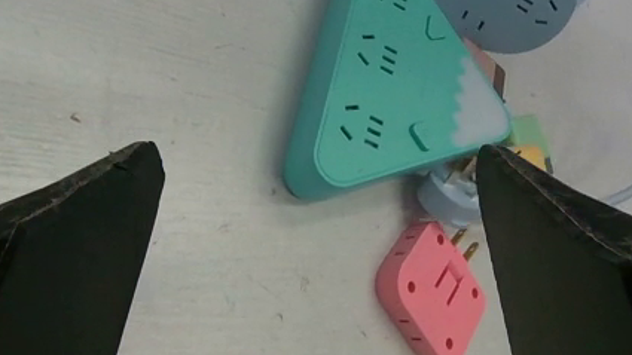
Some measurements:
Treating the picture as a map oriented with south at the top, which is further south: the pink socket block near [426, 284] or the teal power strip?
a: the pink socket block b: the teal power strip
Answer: b: the teal power strip
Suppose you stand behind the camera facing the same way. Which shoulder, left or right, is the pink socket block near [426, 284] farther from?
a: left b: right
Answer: a: left
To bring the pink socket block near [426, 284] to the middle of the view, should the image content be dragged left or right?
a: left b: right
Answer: a: left
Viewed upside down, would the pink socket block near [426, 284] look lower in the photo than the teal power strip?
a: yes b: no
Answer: b: no
